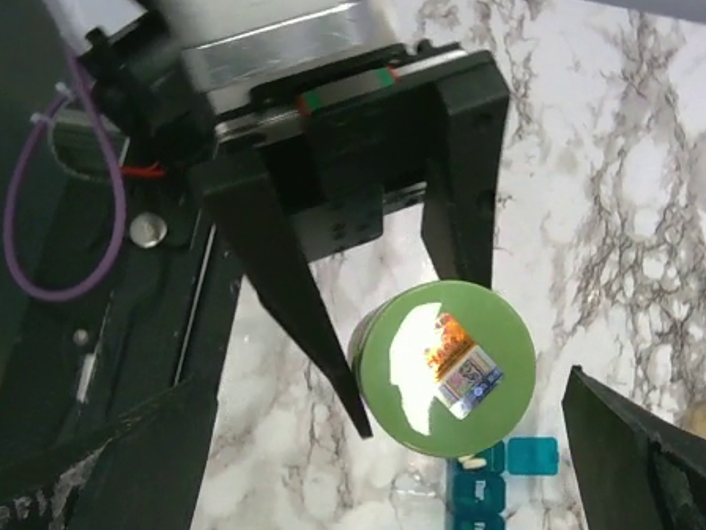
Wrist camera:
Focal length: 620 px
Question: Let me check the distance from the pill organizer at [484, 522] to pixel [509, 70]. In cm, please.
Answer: 42.5 centimetres

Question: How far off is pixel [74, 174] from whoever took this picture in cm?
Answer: 55.2 centimetres

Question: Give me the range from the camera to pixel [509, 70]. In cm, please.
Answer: 61.3 centimetres

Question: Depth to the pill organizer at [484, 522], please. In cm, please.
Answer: 43.7 centimetres

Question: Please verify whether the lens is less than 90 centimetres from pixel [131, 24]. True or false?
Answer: True

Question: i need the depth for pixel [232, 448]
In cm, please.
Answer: 47.7 centimetres

